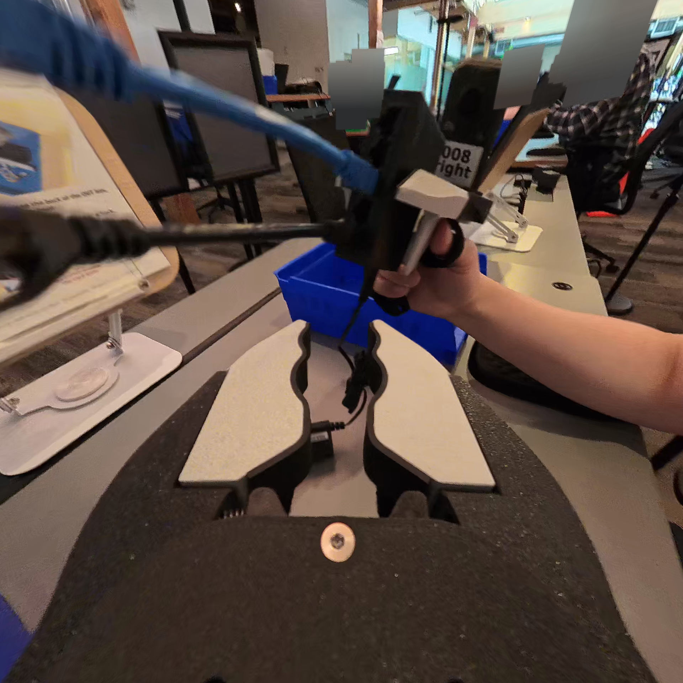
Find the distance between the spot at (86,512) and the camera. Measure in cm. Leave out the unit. 28.5
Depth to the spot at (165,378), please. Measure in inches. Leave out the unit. 17.0
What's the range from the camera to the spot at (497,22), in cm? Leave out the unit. 461.3
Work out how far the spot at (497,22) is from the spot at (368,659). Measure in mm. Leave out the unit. 7353
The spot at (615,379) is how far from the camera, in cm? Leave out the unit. 27.8
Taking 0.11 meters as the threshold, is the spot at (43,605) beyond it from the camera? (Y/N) Y
